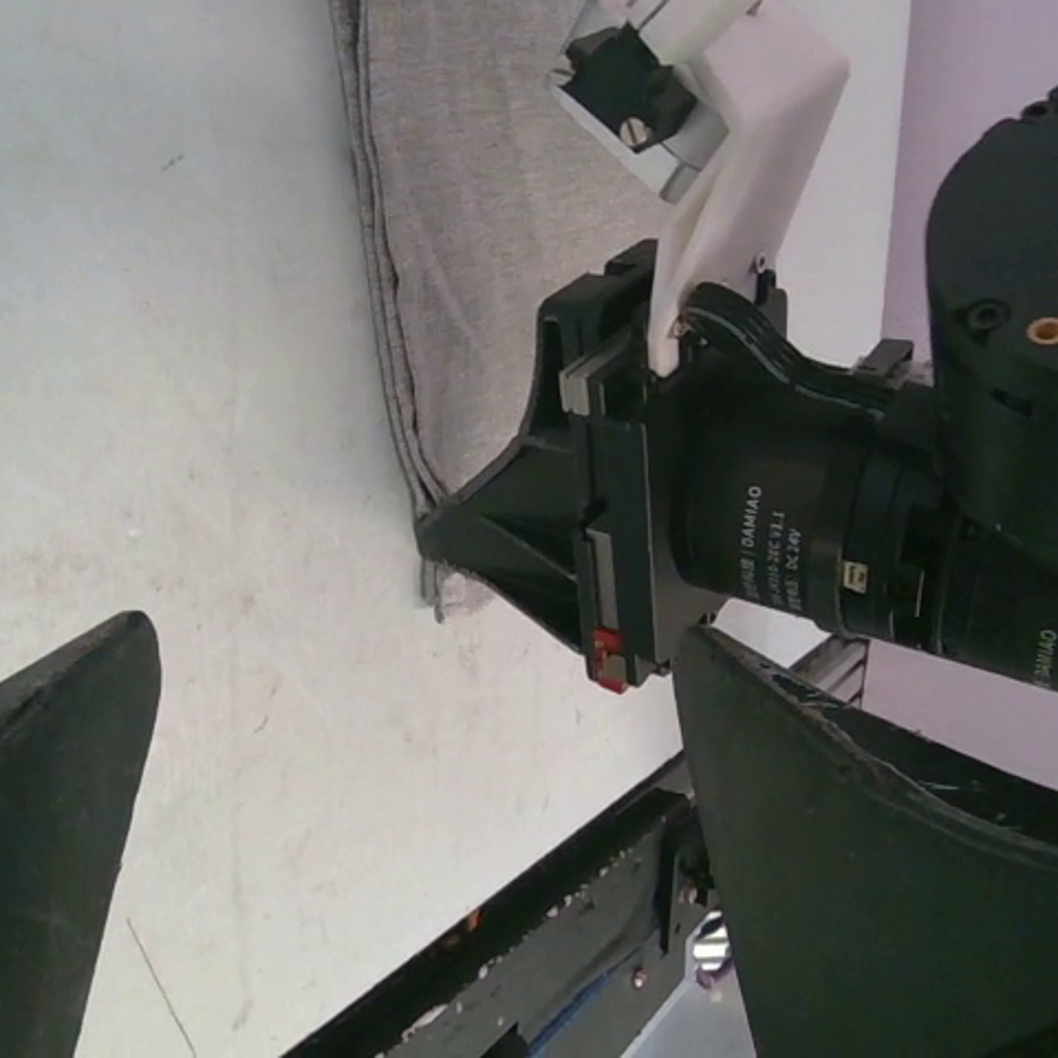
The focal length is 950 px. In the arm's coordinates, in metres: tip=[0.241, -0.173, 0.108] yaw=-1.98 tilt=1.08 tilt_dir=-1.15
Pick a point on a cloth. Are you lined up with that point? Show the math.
Cloth: pixel (505, 208)
Going straight down, the gripper lands at: (60, 566)
Error right in the picture ~ 0.173 m
Error up in the picture ~ 0.098 m
Picture right, in the arm's axes = (cos(yaw), sin(yaw)) = (cos(-1.98), sin(-1.98)) = (-0.398, -0.917)
Picture up, in the arm's axes = (-sin(yaw), cos(yaw)) = (0.917, -0.398)
Move = error right * picture right + error up * picture up = 0.173 * (-0.398, -0.917) + 0.098 * (0.917, -0.398) = (0.021, -0.198) m
Goal = tip + move = (0.241, -0.173) + (0.021, -0.198) = (0.262, -0.371) m
Distance to move = sqrt(0.021**2 + (-0.198)**2) = 0.199 m
Lined up (within 0.02 m)? 0.199 >= 0.02, so no
